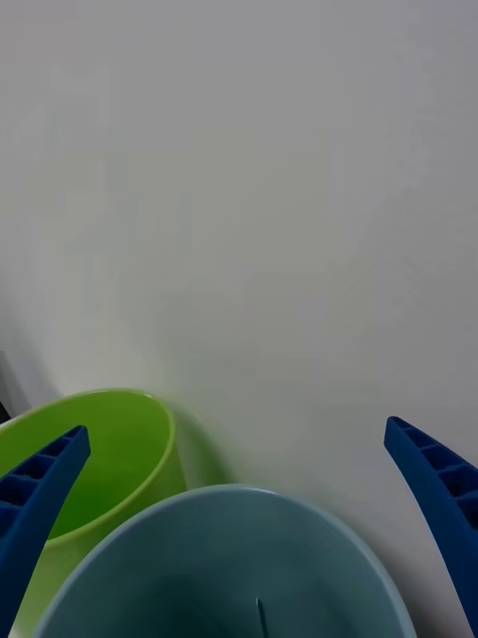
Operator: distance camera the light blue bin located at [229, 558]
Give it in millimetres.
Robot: Close to 250 mm.
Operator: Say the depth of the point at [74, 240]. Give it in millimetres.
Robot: It's 388 mm away.
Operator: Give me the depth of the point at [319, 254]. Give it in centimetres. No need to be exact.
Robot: I'd say 17 cm.
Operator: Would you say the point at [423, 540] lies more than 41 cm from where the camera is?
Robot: No
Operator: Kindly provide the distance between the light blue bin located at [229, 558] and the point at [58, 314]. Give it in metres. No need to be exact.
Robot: Somewhere around 0.40 m.
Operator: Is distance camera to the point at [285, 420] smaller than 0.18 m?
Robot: No
